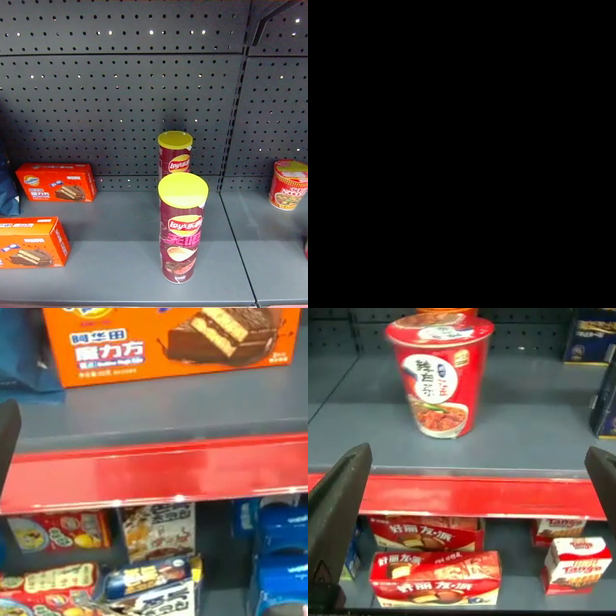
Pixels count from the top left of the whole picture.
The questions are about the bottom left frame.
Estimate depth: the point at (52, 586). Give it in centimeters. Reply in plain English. Seen from the camera, the point at (52, 586) lies at a depth of 53.7 cm.
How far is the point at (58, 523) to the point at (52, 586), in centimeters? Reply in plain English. The distance from the point at (58, 523) to the point at (52, 586) is 9.2 cm.
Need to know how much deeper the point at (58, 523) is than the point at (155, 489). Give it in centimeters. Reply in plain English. Along the optical axis, the point at (58, 523) lies beyond the point at (155, 489) by 32.1 cm.
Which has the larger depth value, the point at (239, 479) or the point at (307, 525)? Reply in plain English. Ranking the point at (239, 479) and the point at (307, 525) by depth, the farther comes out as the point at (307, 525).
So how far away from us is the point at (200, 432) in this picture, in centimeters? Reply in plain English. The point at (200, 432) lies at roughly 26.8 cm from the camera.
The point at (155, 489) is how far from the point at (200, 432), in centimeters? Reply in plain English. distance from the point at (200, 432) to the point at (155, 489) is roughly 4.7 cm
